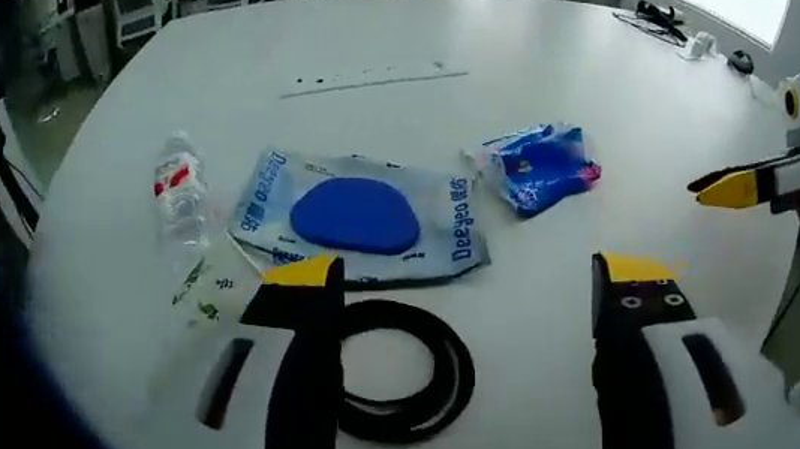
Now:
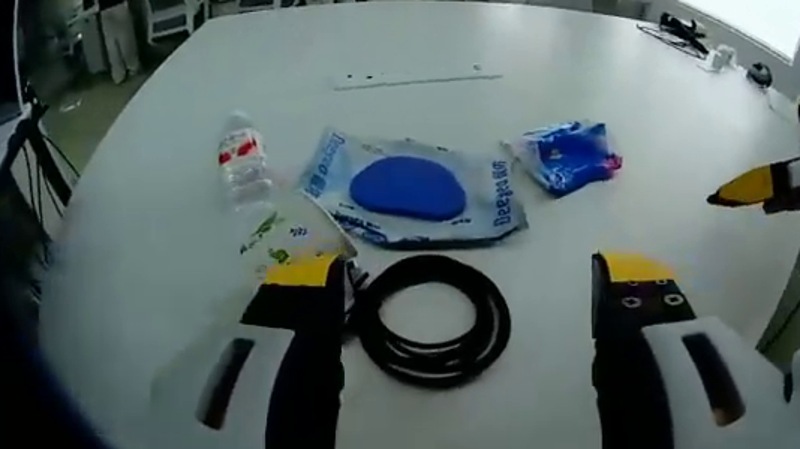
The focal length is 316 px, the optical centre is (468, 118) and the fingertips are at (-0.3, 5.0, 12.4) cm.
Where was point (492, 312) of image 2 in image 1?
[452, 362]
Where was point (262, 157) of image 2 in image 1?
[195, 187]
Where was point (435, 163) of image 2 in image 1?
[385, 184]
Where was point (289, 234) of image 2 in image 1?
[216, 286]
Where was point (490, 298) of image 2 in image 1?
[449, 345]
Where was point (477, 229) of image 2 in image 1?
[432, 265]
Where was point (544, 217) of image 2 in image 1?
[511, 242]
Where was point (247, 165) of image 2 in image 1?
[180, 196]
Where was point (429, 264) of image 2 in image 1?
[379, 308]
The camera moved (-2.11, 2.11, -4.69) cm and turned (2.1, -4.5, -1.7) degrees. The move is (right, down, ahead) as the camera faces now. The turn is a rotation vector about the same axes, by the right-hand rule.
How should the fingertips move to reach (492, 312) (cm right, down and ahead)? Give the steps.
In image 1: (452, 362)
Lens distortion: too large to triangulate
Depth by eye ≈ 19.8 cm
Right of the camera ≈ 1.8 cm
Down from the camera ≈ 14.1 cm
Offset = (right, down, depth) − fingertips = (1.8, 14.1, 19.8) − (-0.3, 5.0, 12.4) = (2.1, 9.1, 7.4) cm
Between the fingers? no
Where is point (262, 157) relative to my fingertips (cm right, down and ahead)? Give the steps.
In image 1: (195, 187)
Lens distortion: too large to triangulate
Depth by eye ≈ 24.3 cm
Right of the camera ≈ -18.7 cm
Down from the camera ≈ 3.6 cm
Offset = (right, down, depth) − fingertips = (-18.7, 3.6, 24.3) − (-0.3, 5.0, 12.4) = (-18.4, -1.4, 11.9) cm
Between the fingers? no
